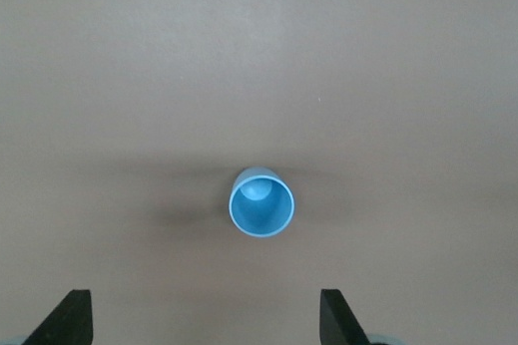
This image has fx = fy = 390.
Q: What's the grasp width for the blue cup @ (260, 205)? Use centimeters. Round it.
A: 9
